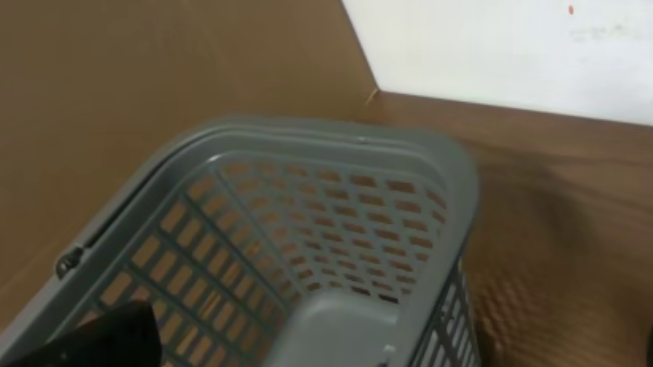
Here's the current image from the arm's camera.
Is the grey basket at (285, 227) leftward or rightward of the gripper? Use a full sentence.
With respect to the fingers, the grey basket is located on the left.
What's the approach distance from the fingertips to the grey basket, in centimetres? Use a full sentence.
Moving straight along its axis, the tool tip reaches the level of the grey basket after 35.8 centimeters.
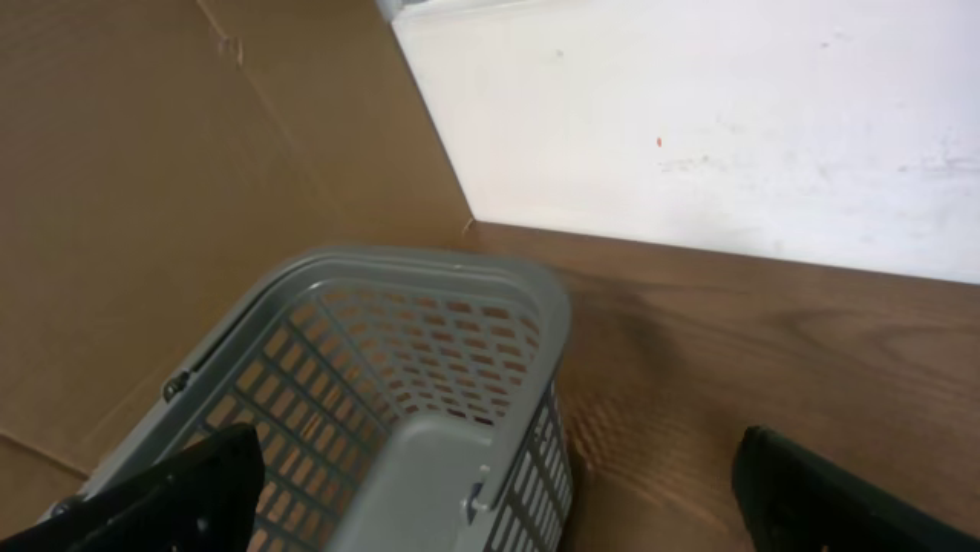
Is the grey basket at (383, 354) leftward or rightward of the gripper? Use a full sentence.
With respect to the fingers, the grey basket is located on the left.
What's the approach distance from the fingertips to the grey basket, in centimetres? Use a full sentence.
Moving straight along its axis, the tool tip reaches the level of the grey basket after 36.3 centimeters.
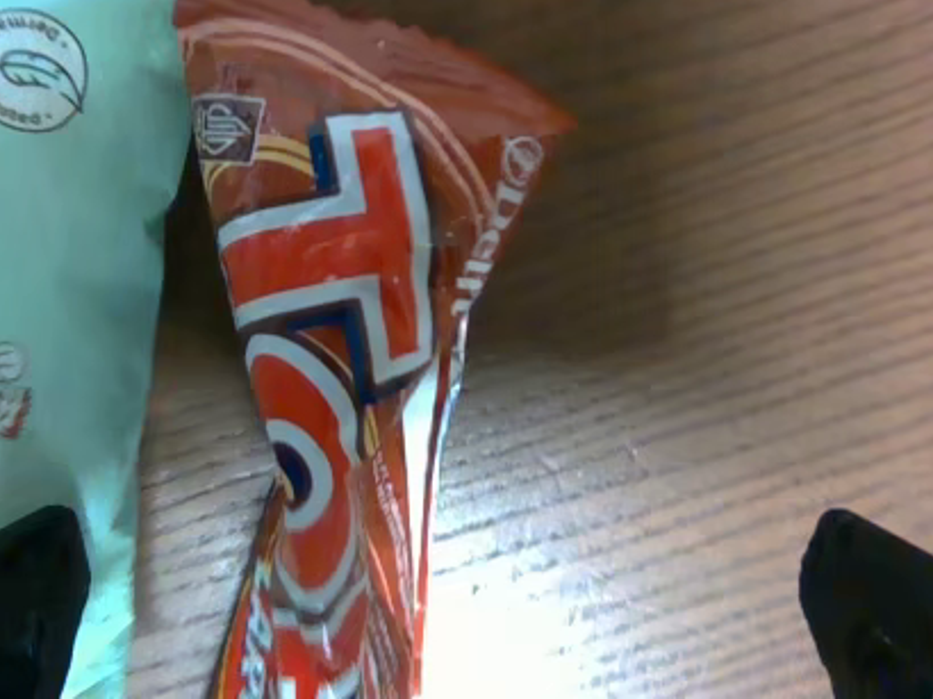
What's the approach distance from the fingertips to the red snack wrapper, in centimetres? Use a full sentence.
Moving straight along its axis, the tool tip reaches the level of the red snack wrapper after 1.8 centimeters.
